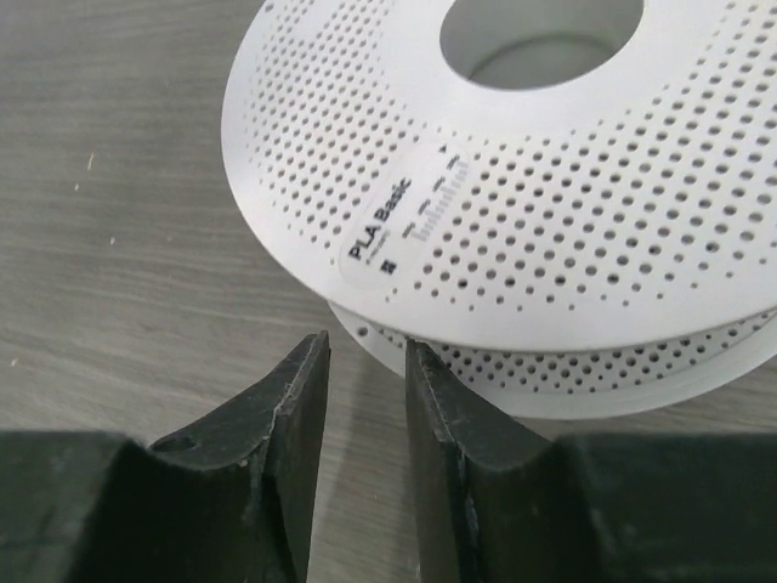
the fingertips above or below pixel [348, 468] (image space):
Above
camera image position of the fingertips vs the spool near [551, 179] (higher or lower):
Lower
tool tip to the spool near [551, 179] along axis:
1.4 centimeters
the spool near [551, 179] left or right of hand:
Right
